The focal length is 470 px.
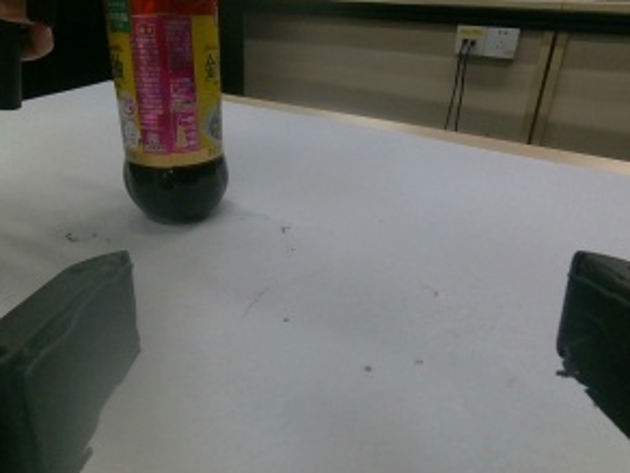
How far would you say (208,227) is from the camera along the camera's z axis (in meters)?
0.295

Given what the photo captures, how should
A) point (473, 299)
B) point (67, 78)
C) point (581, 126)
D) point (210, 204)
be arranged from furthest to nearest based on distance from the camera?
point (581, 126)
point (67, 78)
point (210, 204)
point (473, 299)

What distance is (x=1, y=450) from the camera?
0.058 metres

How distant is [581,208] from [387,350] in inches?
8.34

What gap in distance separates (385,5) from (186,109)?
1.376m

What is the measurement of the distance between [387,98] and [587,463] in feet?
5.004

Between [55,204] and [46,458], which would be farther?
[55,204]

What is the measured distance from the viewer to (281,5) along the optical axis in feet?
5.190

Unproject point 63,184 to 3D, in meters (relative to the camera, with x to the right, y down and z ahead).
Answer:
(-0.192, -0.040, 0.353)

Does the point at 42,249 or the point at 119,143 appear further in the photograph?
the point at 119,143

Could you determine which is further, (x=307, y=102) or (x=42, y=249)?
(x=307, y=102)

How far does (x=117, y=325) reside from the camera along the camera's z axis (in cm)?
8.3

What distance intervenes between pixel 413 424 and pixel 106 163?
33.6 cm

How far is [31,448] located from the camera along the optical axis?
59 millimetres

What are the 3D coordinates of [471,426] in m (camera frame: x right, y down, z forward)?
(0.056, 0.068, 0.168)

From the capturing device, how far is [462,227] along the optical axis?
30.0 centimetres

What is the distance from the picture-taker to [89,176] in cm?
36.8

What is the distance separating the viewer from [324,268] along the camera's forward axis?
256 millimetres

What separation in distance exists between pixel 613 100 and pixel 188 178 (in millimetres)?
1421

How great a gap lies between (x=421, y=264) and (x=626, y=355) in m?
0.185

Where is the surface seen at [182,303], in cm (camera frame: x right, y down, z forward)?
(-6.5, 3.3, 22.7)

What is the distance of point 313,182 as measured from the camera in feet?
1.187

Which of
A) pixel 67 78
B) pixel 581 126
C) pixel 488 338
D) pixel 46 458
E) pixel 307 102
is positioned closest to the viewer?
pixel 46 458
